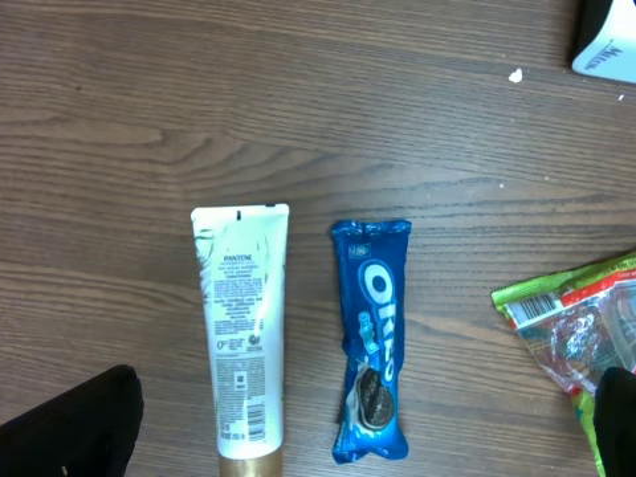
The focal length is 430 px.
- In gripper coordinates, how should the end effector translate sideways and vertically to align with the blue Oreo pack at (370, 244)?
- Right: 0.2 in, down: 3.0 in.
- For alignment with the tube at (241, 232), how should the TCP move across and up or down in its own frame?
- Left: 3.8 in, down: 2.8 in.
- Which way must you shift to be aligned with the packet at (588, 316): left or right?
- Right.
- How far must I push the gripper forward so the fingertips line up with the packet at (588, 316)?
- ~8.4 in.
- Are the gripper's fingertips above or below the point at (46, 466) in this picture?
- Above.
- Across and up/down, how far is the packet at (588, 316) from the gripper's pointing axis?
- Right: 7.2 in, down: 5.3 in.
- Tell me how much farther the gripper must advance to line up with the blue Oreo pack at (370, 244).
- ~8.8 in.
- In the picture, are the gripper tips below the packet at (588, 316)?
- Yes.
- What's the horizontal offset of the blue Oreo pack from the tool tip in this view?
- Right: 0.2 in.
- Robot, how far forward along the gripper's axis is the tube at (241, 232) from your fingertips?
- ~9.3 in.
